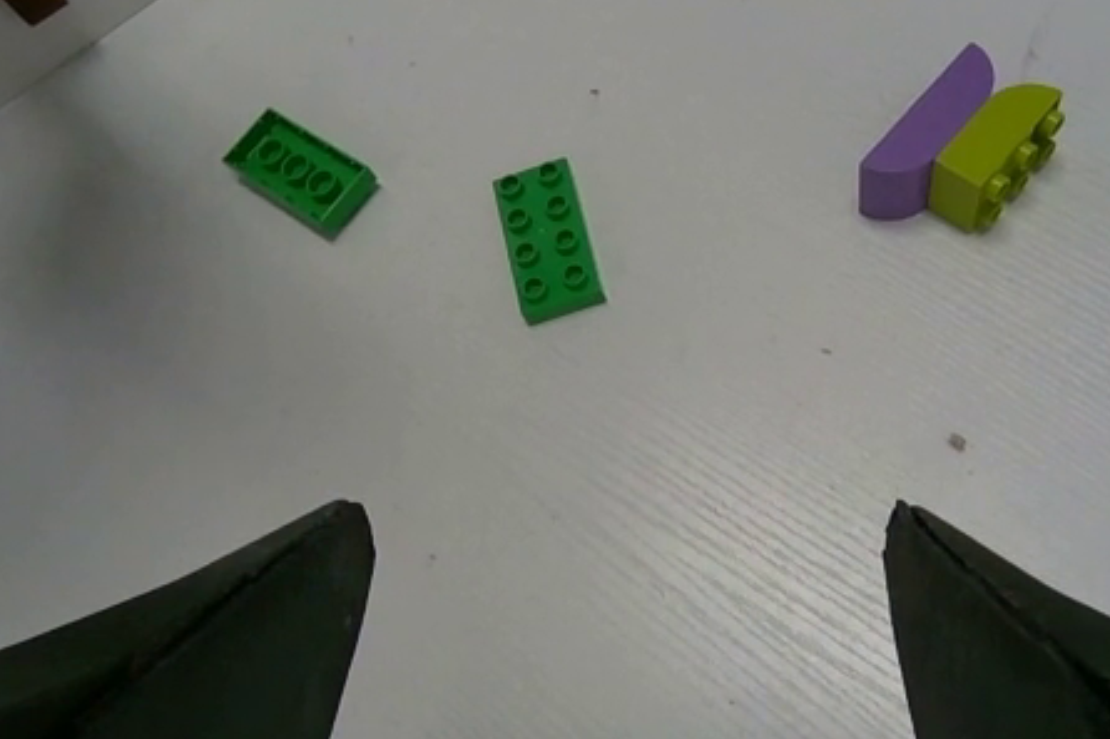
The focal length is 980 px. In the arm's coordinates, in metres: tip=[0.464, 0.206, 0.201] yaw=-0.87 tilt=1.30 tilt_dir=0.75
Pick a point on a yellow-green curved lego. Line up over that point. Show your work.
Yellow-green curved lego: pixel (984, 167)
Where the gripper would land: (743, 692)
Gap right in the picture: about 0.089 m
Gap up in the picture: about 0.166 m
Picture right, in the arm's axes = (cos(yaw), sin(yaw)) = (cos(-0.87), sin(-0.87)) = (0.645, -0.764)
Picture up, in the arm's axes = (-sin(yaw), cos(yaw)) = (0.764, 0.645)
Move = gap right * picture right + gap up * picture up = 0.089 * (0.645, -0.764) + 0.166 * (0.764, 0.645) = (0.184, 0.039) m
Target = tip + move = (0.464, 0.206) + (0.184, 0.039) = (0.648, 0.245) m
Distance to move = sqrt(0.184^2 + 0.039^2) = 0.188 m
Lined up before moving (within 0.02 m)? 0.188 >= 0.02, so no
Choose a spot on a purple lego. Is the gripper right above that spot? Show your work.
Purple lego: pixel (897, 170)
Where the gripper would land: (743, 692)
Gap right in the picture: about 0.060 m
Gap up in the picture: about 0.168 m
Picture right, in the arm's axes = (cos(yaw), sin(yaw)) = (cos(-0.87), sin(-0.87)) = (0.645, -0.764)
Picture up, in the arm's axes = (-sin(yaw), cos(yaw)) = (0.764, 0.645)
Move = gap right * picture right + gap up * picture up = 0.060 * (0.645, -0.764) + 0.168 * (0.764, 0.645) = (0.167, 0.063) m
Target = tip + move = (0.464, 0.206) + (0.167, 0.063) = (0.631, 0.269) m
Distance to move = sqrt(0.167^2 + 0.063^2) = 0.178 m
Lined up (within 0.02 m)? 0.178 >= 0.02, so no
